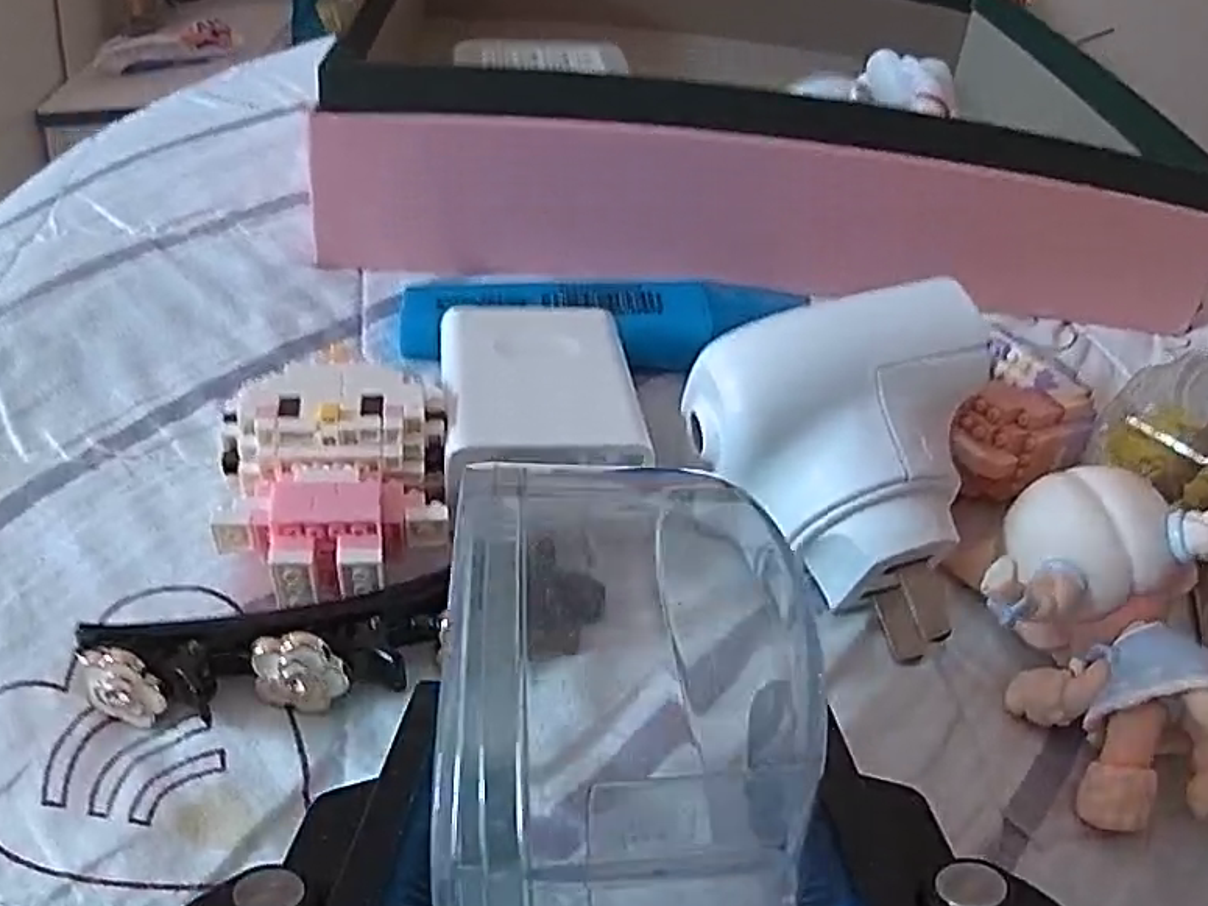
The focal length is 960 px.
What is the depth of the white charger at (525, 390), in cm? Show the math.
Real span ≈ 3.8 cm
Opposite edges: (450, 401), (631, 375)
Span in pixels = √((631 − 450)² + (401 − 375)²) = 183 px
Distance from the camera = focal length × real span / span in pixels = 960 × 3.8 / 183 = 19.9 cm
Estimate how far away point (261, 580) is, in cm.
16.8
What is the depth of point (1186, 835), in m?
0.15
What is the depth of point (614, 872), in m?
0.08
